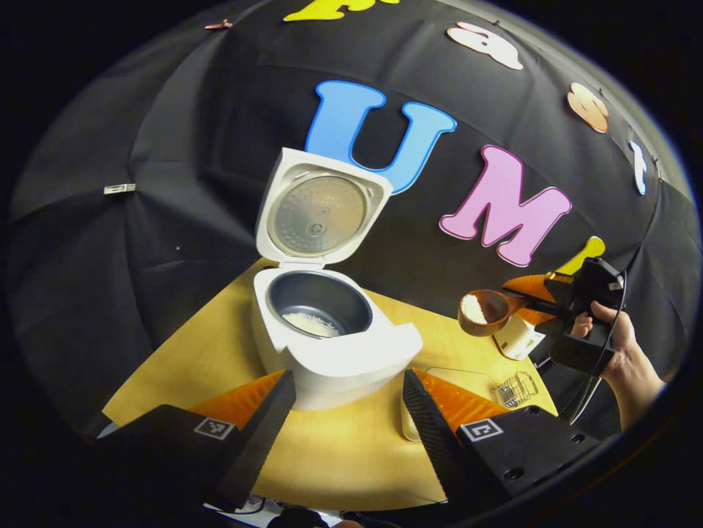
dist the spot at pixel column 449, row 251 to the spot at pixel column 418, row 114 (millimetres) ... 430
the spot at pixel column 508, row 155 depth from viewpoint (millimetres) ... 427
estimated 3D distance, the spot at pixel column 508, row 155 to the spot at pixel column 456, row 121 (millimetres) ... 162
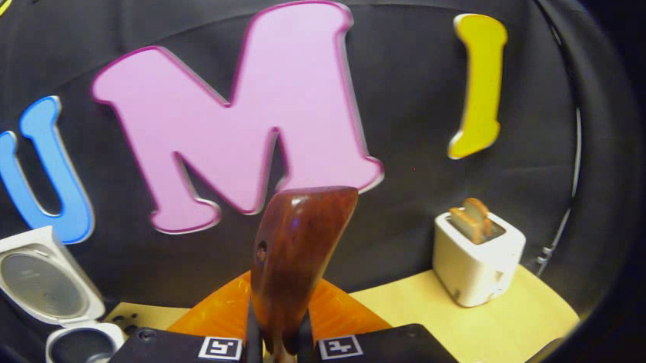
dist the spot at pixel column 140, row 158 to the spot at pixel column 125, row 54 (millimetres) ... 162
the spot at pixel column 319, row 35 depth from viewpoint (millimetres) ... 254
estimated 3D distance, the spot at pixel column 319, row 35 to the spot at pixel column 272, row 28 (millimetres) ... 59
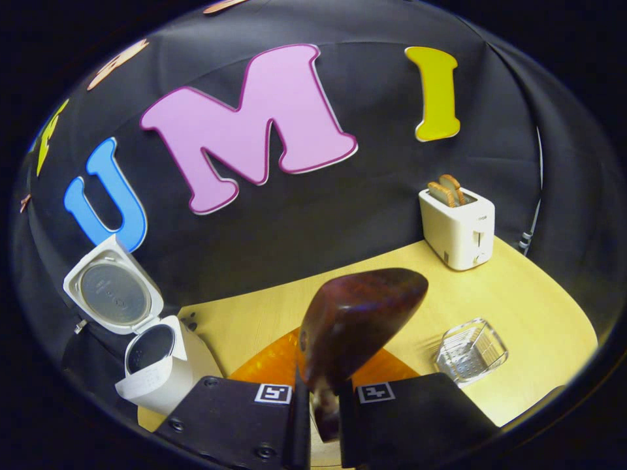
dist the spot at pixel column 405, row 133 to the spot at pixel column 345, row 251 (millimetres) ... 375
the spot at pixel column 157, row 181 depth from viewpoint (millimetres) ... 327
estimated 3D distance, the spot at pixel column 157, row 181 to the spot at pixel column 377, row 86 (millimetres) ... 481
